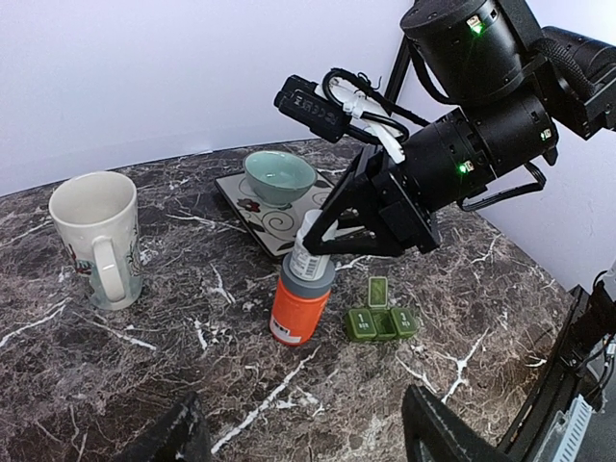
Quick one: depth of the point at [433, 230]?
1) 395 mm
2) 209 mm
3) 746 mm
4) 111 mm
2
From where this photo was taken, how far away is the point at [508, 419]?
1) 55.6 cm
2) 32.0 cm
2
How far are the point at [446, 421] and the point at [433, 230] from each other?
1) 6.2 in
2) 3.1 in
1
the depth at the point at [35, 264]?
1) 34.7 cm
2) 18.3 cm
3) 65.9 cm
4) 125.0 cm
1
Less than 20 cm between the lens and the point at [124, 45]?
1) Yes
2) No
2
